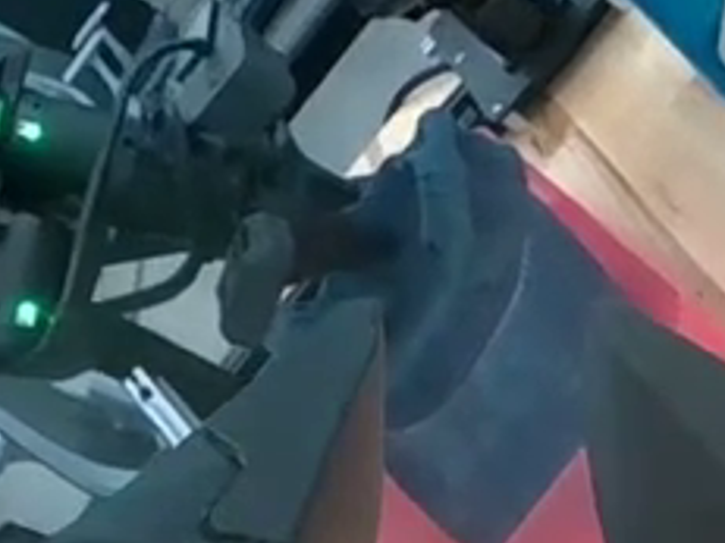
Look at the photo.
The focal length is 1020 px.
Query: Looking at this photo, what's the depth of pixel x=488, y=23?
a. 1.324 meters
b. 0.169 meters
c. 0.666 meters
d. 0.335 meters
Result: c.
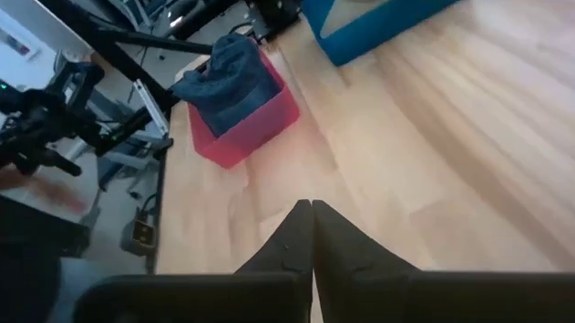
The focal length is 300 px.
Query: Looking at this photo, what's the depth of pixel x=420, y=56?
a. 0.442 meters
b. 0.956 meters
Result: a.
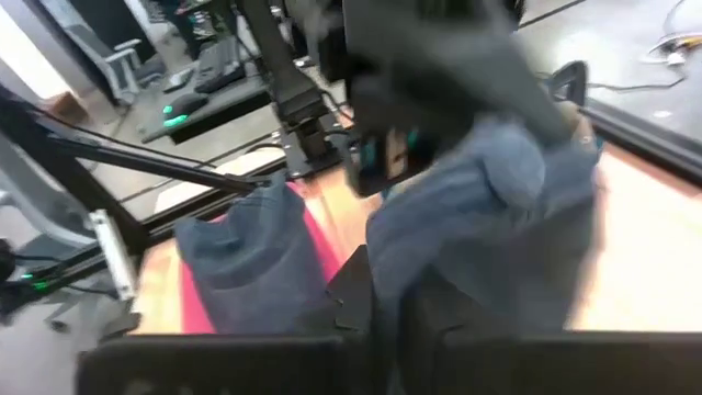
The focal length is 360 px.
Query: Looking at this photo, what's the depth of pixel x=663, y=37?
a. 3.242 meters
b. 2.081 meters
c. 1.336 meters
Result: b.
